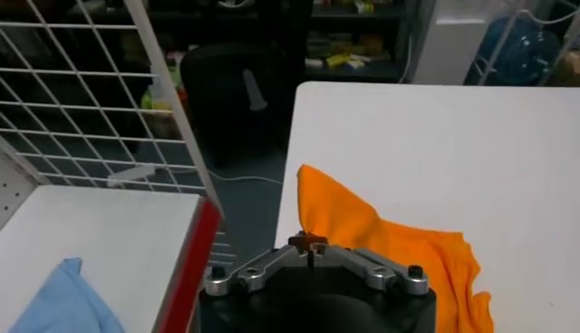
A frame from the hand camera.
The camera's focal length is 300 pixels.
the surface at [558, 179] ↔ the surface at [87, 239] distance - 0.698 m
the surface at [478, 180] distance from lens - 0.443 m
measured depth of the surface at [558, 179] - 0.437 m
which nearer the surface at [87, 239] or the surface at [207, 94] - the surface at [87, 239]
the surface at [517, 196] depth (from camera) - 0.421 m
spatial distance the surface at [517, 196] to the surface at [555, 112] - 0.232 m
